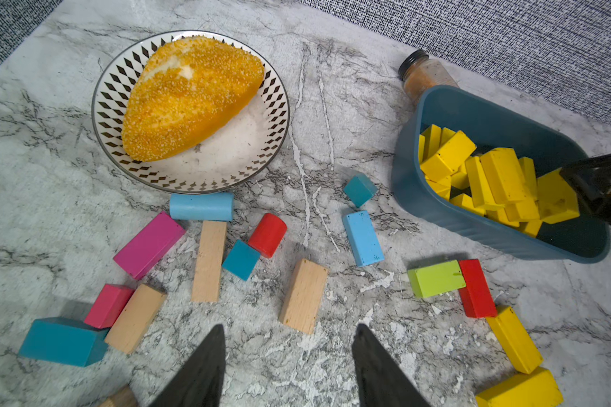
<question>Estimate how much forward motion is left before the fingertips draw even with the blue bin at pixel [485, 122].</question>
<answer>25.9 centimetres</answer>
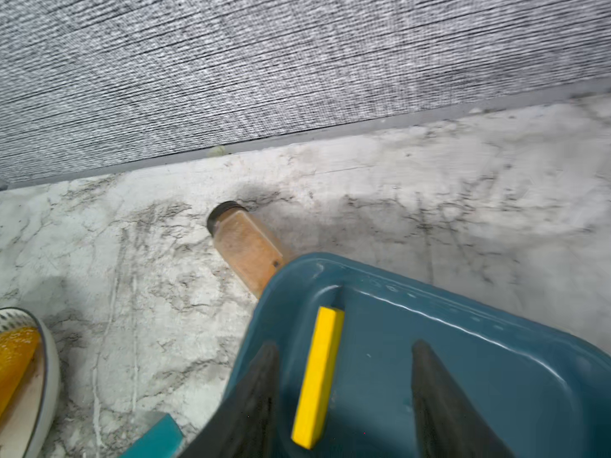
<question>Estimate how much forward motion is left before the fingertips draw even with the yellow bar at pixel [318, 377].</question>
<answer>7.4 centimetres</answer>
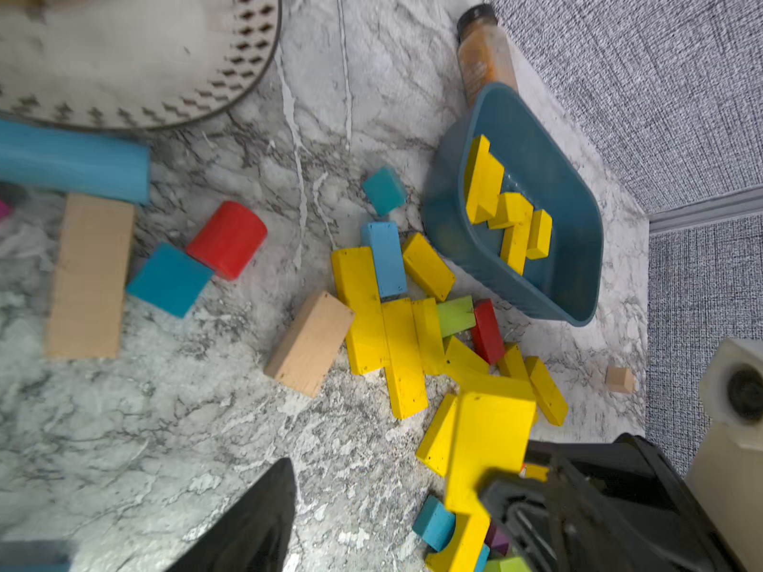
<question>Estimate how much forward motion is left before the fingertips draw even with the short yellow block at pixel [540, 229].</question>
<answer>29.6 centimetres</answer>
